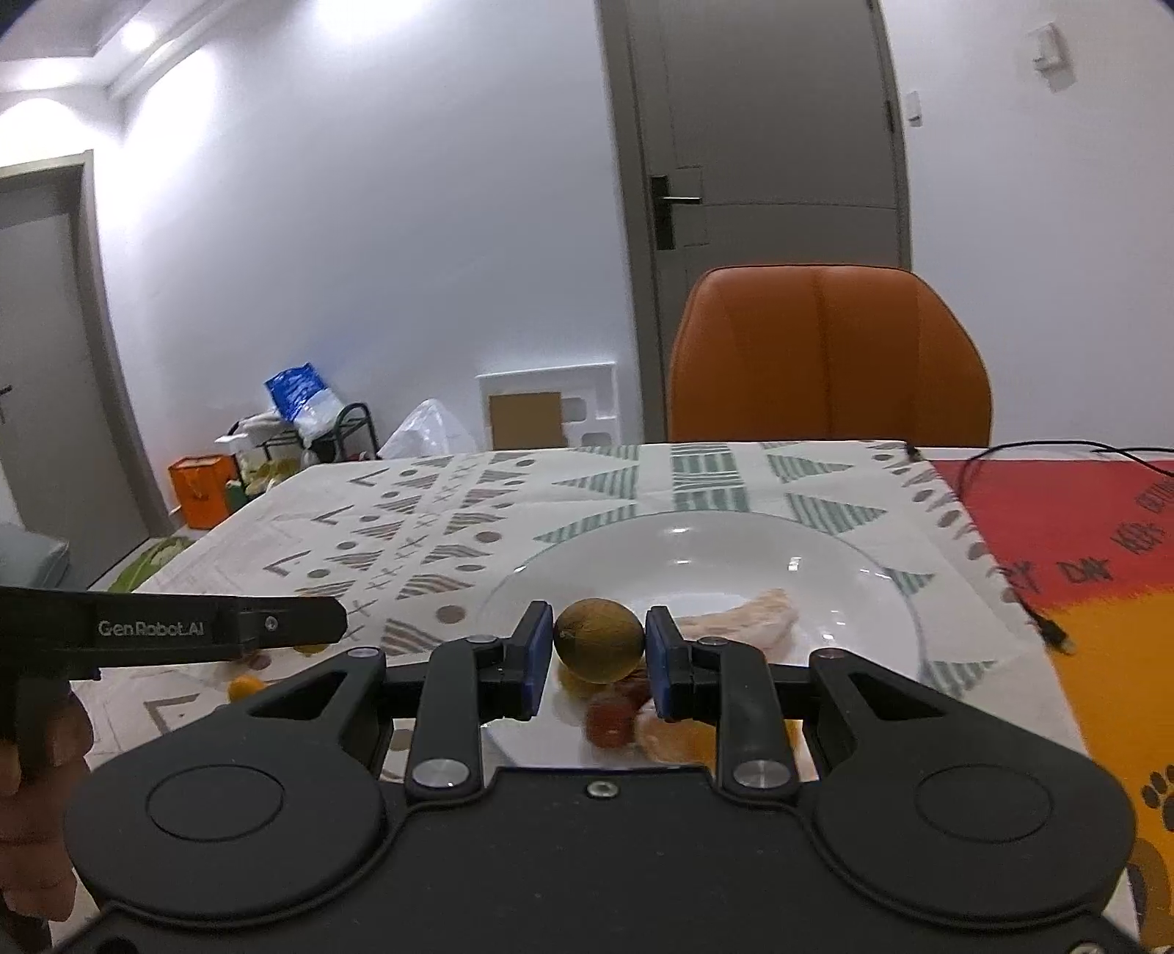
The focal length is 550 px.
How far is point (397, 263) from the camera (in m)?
1.692
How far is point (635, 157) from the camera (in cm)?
145.6
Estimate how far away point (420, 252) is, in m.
1.670
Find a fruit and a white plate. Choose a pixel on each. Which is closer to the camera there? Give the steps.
Fruit: pixel (596, 634), depth ≈ 12.9 cm
White plate: pixel (698, 561), depth ≈ 31.7 cm
Compare the depths: 12.9 < 31.7
Answer: fruit
